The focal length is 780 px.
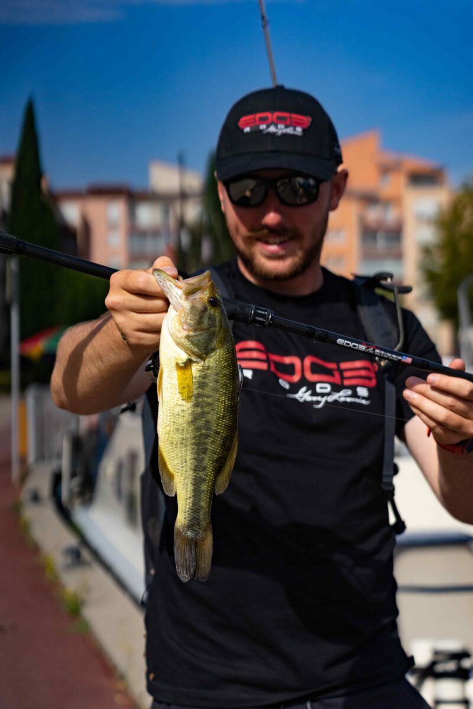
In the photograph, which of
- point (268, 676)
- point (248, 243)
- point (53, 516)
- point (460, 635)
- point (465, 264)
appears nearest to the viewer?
point (268, 676)

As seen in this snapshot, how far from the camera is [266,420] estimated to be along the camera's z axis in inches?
104

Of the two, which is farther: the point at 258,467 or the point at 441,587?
the point at 441,587

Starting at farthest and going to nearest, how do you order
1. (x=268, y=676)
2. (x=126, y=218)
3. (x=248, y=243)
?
(x=126, y=218)
(x=248, y=243)
(x=268, y=676)

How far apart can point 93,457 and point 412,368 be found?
931 centimetres

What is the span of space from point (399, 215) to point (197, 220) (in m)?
24.8

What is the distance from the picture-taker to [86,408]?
2.60 metres

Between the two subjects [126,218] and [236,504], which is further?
[126,218]

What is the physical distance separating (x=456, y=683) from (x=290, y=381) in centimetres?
189

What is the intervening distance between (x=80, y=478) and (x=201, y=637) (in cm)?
874

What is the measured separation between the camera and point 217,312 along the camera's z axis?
194 centimetres

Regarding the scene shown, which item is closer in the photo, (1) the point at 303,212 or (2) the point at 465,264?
(1) the point at 303,212

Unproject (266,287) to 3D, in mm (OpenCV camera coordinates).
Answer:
(116, -255, 2949)

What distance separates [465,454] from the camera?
101 inches

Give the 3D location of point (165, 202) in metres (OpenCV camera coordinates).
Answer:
(-6.49, -13.86, 70.56)

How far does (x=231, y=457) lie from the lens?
2061 millimetres

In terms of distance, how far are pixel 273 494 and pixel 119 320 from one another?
0.88m

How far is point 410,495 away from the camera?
16.7 ft

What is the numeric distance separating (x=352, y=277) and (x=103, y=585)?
16.8 feet

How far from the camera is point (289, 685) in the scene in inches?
96.6

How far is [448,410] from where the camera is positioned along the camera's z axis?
2332 millimetres

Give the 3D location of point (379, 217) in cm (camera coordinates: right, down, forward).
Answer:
(1340, -1279, 7244)

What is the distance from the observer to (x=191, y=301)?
191 centimetres
